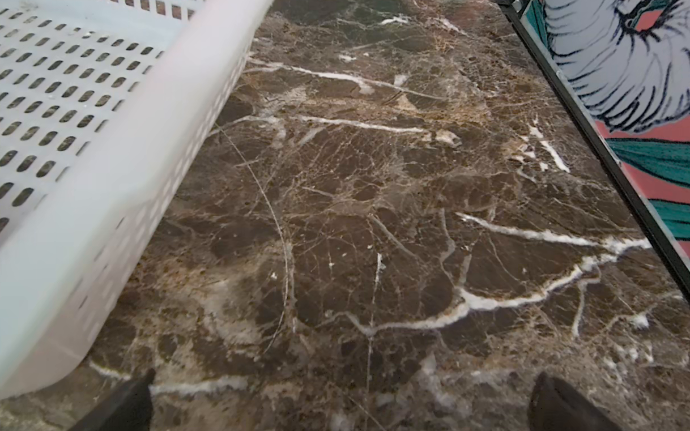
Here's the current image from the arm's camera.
How much further from the camera does the spot at column 659, row 83 appear to be than the spot at column 337, row 175? Measure in inches. Tell me briefly.
=> Close to 3.1 in.
Which is at less depth: the spot at column 310, row 169 or the spot at column 382, row 305? Answer in a sentence.
=> That's the spot at column 382, row 305.
Guess how far the spot at column 496, row 38 is from the lens. Measure in inches. Answer in a sentence.
=> The camera is 12.6 in from the spot at column 496, row 38.
Quick one: the spot at column 5, row 218 or the spot at column 30, row 29, which is farther out from the camera? Answer in a sentence.
=> The spot at column 30, row 29 sits farther back.
